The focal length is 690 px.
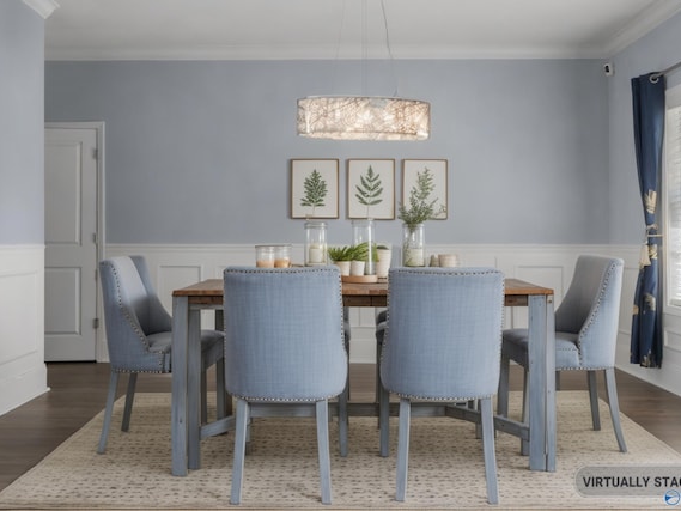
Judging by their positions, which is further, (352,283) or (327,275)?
(352,283)

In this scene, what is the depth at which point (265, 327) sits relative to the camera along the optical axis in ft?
8.62

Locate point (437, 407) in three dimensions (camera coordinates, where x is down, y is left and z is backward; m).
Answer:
(0.66, -0.42, -3.00)

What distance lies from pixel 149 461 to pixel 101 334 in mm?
3014

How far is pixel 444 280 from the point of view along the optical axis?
2.61m

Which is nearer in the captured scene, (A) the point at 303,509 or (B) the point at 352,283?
(A) the point at 303,509

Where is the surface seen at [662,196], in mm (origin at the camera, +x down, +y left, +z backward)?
(-406, -2226, -4799)

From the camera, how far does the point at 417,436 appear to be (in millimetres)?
3566

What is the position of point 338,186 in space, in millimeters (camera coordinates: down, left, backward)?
(-586, 20, -5859)

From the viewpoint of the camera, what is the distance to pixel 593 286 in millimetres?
3558

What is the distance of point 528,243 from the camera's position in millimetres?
5885

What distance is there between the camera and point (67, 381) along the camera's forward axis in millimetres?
5080

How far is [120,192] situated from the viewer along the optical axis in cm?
587

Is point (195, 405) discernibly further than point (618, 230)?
No

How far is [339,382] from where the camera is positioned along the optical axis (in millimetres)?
2730

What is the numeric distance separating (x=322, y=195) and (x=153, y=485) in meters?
3.41

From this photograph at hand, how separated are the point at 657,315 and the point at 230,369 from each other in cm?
330

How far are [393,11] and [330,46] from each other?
3.28ft

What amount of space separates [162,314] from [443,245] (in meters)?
2.80

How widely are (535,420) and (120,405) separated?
2533 mm

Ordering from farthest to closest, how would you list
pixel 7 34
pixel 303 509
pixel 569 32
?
1. pixel 569 32
2. pixel 7 34
3. pixel 303 509

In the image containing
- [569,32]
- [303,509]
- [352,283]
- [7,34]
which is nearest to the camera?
[303,509]

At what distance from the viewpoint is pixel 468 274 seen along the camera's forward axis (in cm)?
260
